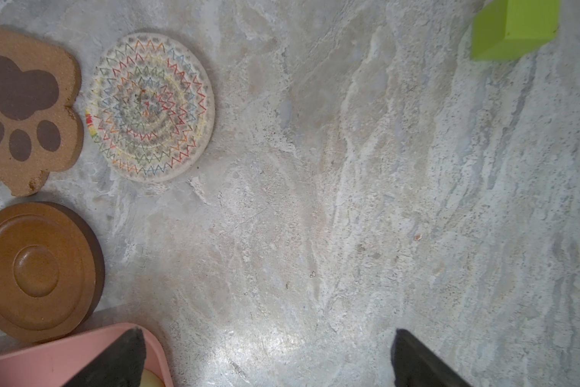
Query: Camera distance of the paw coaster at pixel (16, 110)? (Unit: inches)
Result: 8.5
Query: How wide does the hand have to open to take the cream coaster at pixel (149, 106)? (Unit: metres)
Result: 0.108
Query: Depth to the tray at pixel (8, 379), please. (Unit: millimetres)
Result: 228
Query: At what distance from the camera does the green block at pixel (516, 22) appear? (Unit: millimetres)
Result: 162
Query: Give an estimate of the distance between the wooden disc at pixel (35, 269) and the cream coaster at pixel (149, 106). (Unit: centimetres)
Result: 16.5
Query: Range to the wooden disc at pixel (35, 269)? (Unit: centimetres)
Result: 22.3
